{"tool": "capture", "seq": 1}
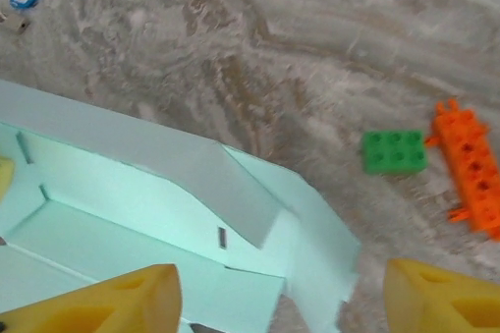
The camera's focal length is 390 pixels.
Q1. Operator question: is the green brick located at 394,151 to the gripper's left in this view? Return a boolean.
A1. false

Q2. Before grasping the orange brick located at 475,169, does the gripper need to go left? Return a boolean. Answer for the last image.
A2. false

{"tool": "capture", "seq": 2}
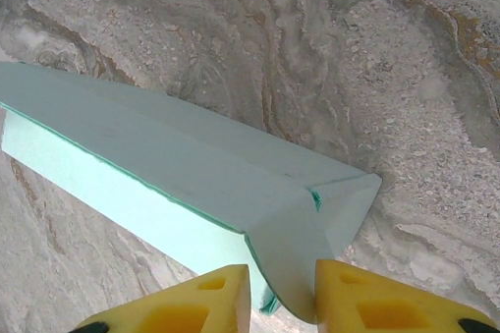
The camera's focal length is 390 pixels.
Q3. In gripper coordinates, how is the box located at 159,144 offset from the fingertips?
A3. I can touch the box located at 159,144 with my fingertips by moving 38 mm to the left, 18 mm up and 37 mm forward.

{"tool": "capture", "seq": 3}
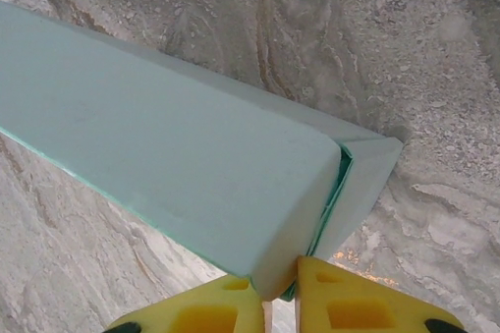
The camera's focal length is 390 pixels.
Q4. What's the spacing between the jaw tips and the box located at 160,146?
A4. Distance from the fingertips to the box located at 160,146: 44 mm.

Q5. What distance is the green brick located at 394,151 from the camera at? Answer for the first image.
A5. The camera's distance to the green brick located at 394,151 comes out to 309 mm.

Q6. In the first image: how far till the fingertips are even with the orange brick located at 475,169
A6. Along the gripper's pointing direction, the orange brick located at 475,169 lies ahead of the fingertips by 195 mm.

